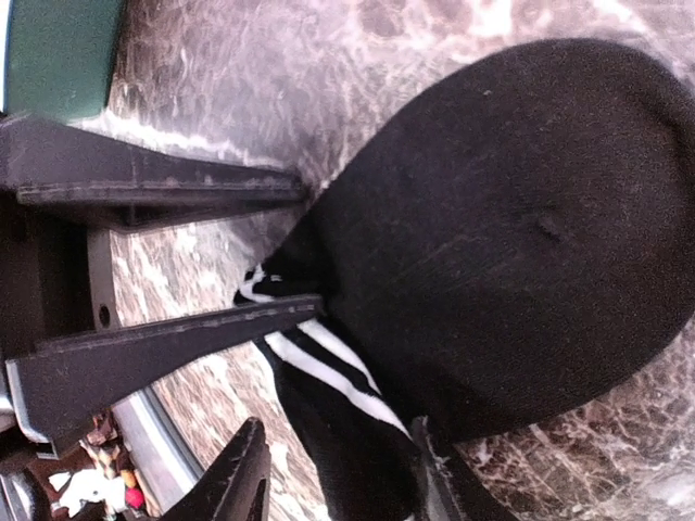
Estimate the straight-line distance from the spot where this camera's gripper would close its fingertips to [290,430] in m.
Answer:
0.055

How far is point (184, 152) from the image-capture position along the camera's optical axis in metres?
0.154

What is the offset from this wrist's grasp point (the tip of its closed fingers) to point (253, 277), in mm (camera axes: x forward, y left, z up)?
(29, 28, 46)

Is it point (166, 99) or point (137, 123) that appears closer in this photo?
point (166, 99)

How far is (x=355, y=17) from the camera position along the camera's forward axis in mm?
81

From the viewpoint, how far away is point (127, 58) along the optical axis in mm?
194

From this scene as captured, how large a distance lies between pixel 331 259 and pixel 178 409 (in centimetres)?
22.0

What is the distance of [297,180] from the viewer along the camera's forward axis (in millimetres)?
107

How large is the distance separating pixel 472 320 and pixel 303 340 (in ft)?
0.166

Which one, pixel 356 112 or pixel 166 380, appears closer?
pixel 356 112

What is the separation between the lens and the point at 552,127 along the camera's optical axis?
5.7 centimetres

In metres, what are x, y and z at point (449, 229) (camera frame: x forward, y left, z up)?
(0.075, -0.023, 0.006)

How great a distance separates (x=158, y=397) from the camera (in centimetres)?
28.4

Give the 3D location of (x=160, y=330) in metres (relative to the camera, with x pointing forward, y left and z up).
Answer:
(0.074, 0.039, -0.015)

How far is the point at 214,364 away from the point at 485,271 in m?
0.149

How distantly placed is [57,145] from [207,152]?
0.246 feet

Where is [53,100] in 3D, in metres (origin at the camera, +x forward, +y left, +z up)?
(0.193, 0.200, 0.112)

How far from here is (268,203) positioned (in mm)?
98

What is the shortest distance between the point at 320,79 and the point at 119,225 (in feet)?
0.259

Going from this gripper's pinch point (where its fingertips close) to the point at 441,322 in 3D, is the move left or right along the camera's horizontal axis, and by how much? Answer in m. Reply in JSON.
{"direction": "right", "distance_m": 0.023}

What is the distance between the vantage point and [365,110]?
86 mm

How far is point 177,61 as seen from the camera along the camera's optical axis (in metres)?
0.146

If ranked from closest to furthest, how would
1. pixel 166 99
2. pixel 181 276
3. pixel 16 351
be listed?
pixel 16 351 < pixel 166 99 < pixel 181 276

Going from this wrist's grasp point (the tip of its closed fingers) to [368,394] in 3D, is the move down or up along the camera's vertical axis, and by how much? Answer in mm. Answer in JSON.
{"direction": "up", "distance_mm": 17}

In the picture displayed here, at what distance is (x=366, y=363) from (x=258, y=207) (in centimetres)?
5.2

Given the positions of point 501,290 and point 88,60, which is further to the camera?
point 88,60

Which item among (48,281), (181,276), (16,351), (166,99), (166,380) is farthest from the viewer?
(166,380)
